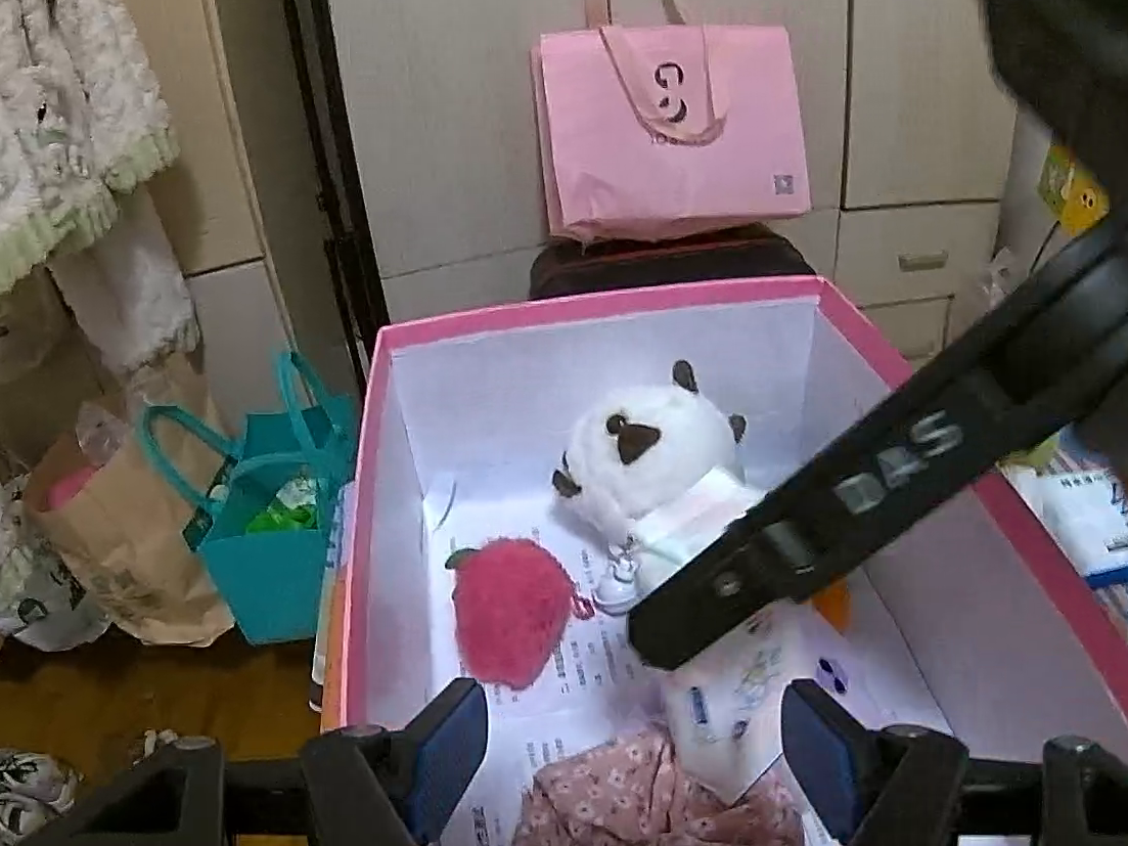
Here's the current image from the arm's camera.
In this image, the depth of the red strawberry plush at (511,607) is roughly 28 centimeters.
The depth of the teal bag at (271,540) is 81 centimeters.
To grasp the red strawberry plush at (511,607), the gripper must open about 5 centimeters.
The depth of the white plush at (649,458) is 31 centimeters.
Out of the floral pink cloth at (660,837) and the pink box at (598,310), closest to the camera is the floral pink cloth.
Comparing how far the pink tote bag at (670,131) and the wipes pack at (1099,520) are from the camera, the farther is the pink tote bag.
